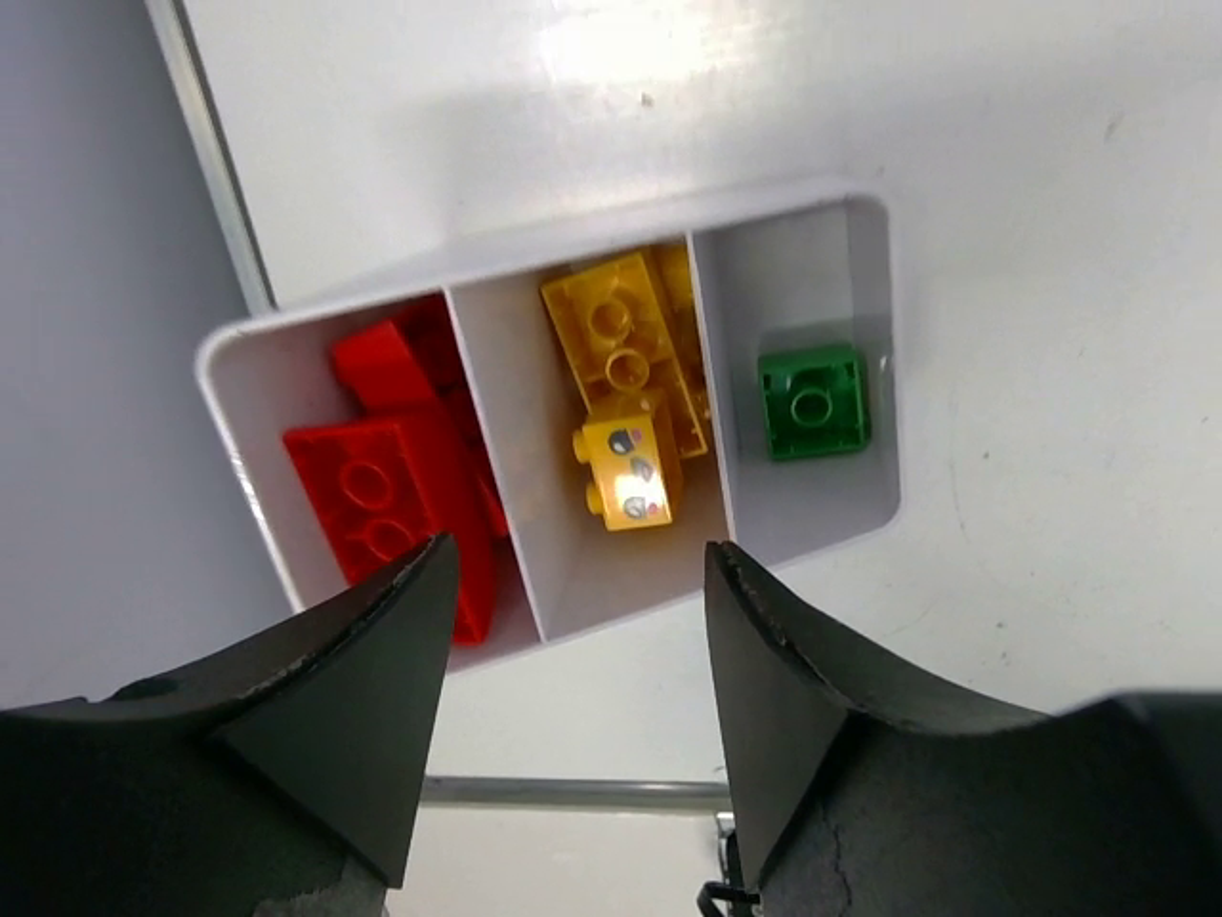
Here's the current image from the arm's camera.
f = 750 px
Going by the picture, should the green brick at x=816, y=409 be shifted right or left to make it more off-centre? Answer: right
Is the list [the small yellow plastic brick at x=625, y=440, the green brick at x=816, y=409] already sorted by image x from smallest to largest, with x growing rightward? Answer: yes
